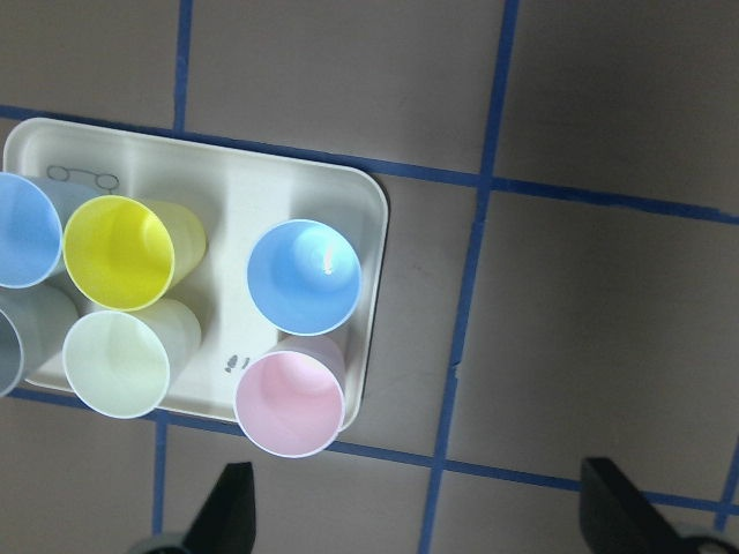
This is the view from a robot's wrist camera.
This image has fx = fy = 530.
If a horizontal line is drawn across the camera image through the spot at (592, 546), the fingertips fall above it.
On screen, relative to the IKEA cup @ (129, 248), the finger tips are lower.
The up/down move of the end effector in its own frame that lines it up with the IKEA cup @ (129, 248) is 55 mm up.
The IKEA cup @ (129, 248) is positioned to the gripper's left.
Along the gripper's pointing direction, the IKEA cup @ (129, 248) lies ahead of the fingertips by 239 mm.
